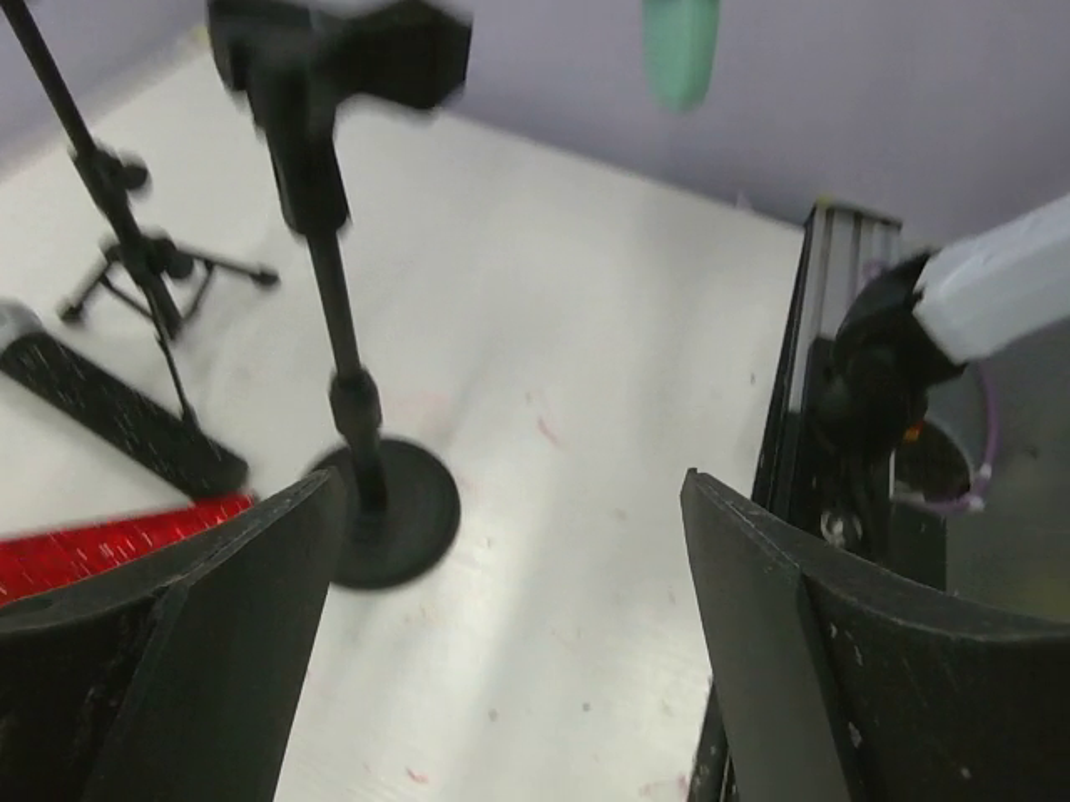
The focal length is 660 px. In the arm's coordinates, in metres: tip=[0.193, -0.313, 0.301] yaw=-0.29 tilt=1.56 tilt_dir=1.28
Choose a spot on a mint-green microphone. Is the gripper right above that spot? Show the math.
Mint-green microphone: pixel (677, 25)
Where the gripper would land: (481, 757)
Offset right in the picture ≈ 0.046 m
Offset up in the picture ≈ 0.141 m
Picture right, in the arm's axes = (cos(yaw), sin(yaw)) = (cos(-0.29), sin(-0.29)) = (0.958, -0.286)
Picture up, in the arm's axes = (-sin(yaw), cos(yaw)) = (0.286, 0.958)
Move = offset right × picture right + offset up × picture up = 0.046 × (0.958, -0.286) + 0.141 × (0.286, 0.958) = (0.084, 0.122) m
Goal = tip + move = (0.193, -0.313) + (0.084, 0.122) = (0.277, -0.191) m
Length of the move = √(0.084² + 0.122²) = 0.148 m
Lined up (within 0.02 m)? 0.148 ≥ 0.02, so no
